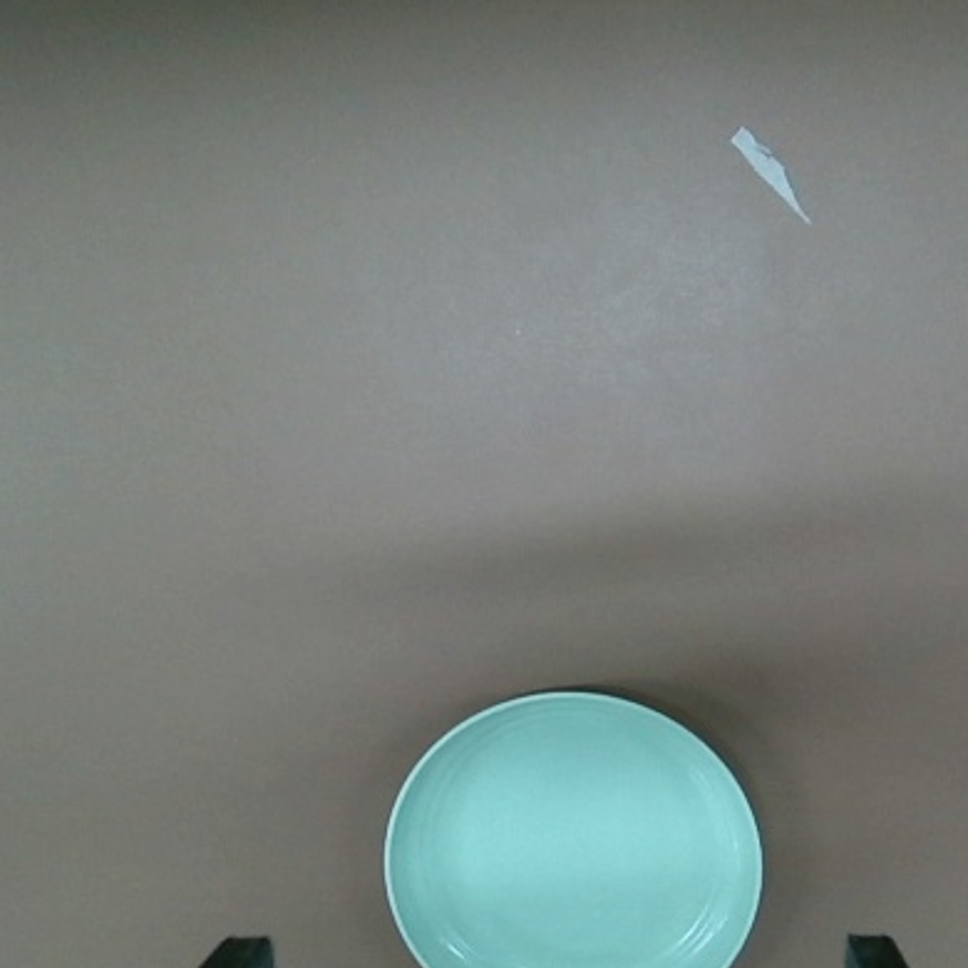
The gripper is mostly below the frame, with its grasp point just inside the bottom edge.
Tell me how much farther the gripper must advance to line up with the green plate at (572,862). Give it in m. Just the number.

0.355

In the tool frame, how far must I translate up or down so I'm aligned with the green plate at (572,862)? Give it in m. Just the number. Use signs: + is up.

-0.117

